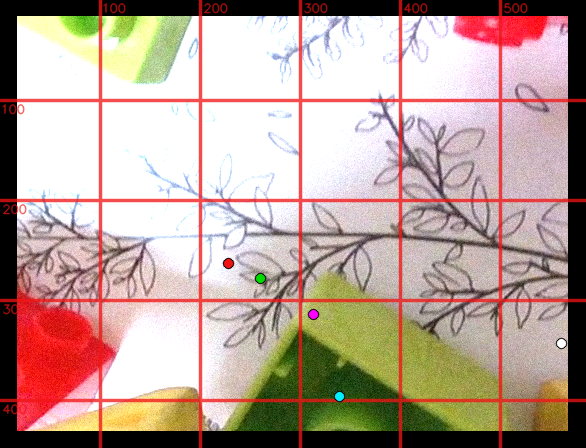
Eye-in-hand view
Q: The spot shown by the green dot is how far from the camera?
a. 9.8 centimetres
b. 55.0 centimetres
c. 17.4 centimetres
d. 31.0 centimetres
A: a
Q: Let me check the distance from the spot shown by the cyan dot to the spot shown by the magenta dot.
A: 1.4 centimetres.
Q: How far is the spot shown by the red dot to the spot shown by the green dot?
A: 0.6 centimetres.
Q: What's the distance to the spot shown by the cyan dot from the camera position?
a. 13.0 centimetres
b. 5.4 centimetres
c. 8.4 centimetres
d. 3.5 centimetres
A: c
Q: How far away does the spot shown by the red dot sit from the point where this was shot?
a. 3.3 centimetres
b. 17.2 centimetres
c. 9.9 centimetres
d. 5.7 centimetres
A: c
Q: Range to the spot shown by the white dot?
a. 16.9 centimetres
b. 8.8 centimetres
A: b
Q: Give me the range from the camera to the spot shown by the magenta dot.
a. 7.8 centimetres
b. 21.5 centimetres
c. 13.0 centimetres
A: a
